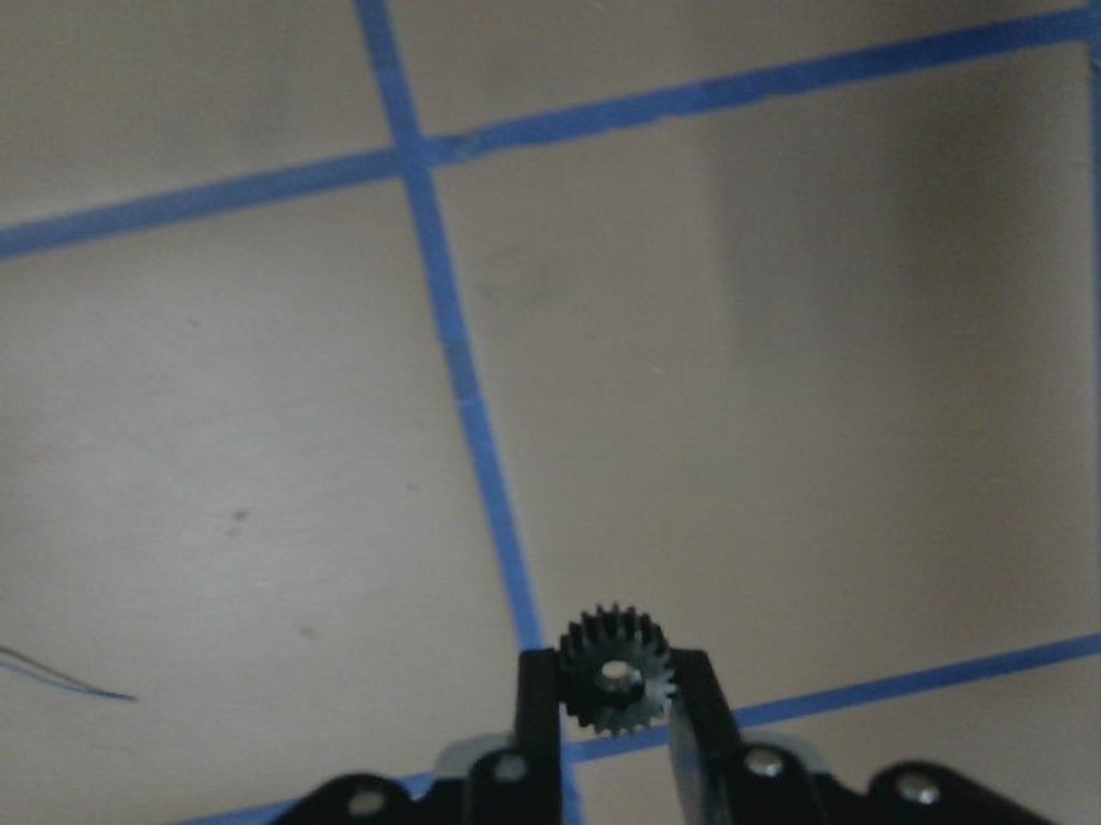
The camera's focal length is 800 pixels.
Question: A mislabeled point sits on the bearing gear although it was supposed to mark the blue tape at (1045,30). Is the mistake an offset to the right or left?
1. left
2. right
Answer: 1

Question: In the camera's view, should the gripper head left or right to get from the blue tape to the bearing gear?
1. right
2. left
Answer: 2

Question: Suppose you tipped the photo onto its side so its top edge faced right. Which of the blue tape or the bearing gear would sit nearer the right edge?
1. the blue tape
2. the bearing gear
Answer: 1

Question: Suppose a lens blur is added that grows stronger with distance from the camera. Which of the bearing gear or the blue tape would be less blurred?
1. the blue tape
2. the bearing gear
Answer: 2

